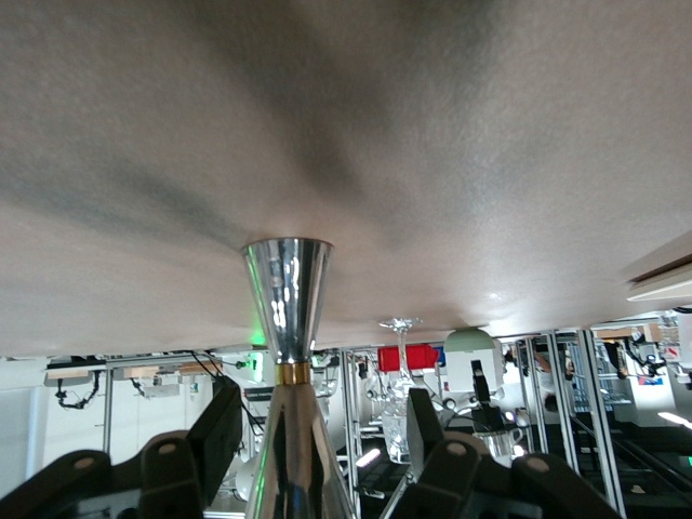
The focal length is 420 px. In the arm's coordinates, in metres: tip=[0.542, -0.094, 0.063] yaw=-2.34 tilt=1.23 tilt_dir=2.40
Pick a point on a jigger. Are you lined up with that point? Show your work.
Jigger: at (298, 483)
Going straight down, the gripper lands at: (318, 357)
Gap right in the picture ≈ -0.008 m
Gap up in the picture ≈ 0.020 m (measured parallel to the ground, though from here the point appears below the landing spot)
Picture right, in the arm's axes = (cos(yaw), sin(yaw)) = (cos(-2.34), sin(-2.34)) = (-0.696, -0.718)
Picture up, in the arm's axes = (-sin(yaw), cos(yaw)) = (0.718, -0.696)
Move = gap right × picture right + gap up × picture up = -0.008 × (-0.696, -0.718) + 0.020 × (0.718, -0.696) = (0.020, -0.008) m
New position = tip + move = (0.542, -0.094) + (0.020, -0.008) = (0.562, -0.102) m
Distance to move = √(0.020² + (-0.008)²) = 0.022 m
Lined up (within 0.02 m)? 0.022 ≥ 0.02, so no
